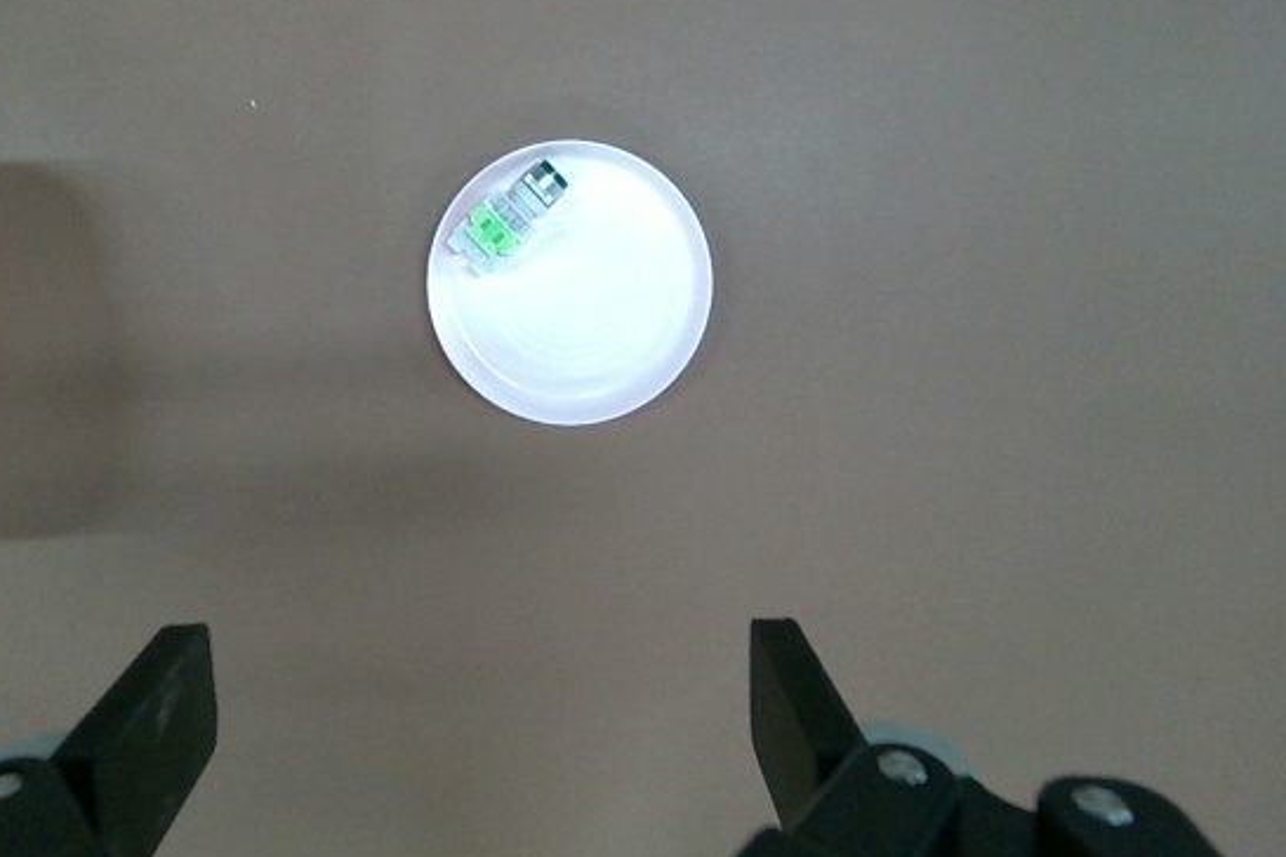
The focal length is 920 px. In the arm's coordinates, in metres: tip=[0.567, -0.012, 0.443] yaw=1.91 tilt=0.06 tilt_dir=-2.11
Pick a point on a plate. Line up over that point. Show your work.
Plate: at (575, 333)
Where the gripper would land: (548, 352)
Error right in the picture: about 0.018 m
Error up in the picture: about 0.013 m
Picture right, in the arm's axes = (cos(yaw), sin(yaw)) = (cos(1.91), sin(1.91)) = (-0.333, 0.943)
Picture up, in the arm's axes = (-sin(yaw), cos(yaw)) = (-0.943, -0.333)
Move = error right * picture right + error up * picture up = 0.018 * (-0.333, 0.943) + 0.013 * (-0.943, -0.333) = (-0.018, 0.013) m
Target = tip + move = (0.567, -0.012) + (-0.018, 0.013) = (0.549, 0.001) m
Distance to move = sqrt((-0.018)^2 + 0.013^2) = 0.022 m
Lined up to begin with (within 0.02 m)? 0.022 >= 0.02, so no
